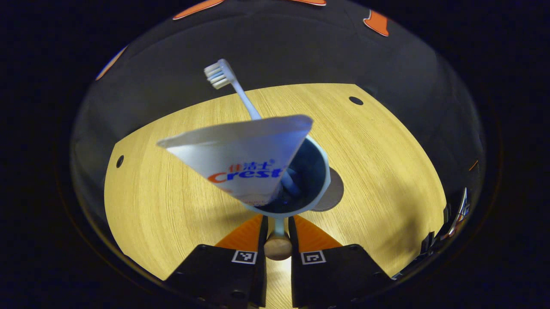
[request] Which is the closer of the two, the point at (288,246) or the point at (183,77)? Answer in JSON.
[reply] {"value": "point at (288,246)"}
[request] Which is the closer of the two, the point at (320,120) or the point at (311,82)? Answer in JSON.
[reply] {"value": "point at (320,120)"}
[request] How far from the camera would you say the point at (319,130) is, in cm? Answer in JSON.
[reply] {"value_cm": 31}
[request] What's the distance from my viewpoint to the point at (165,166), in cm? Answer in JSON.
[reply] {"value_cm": 26}
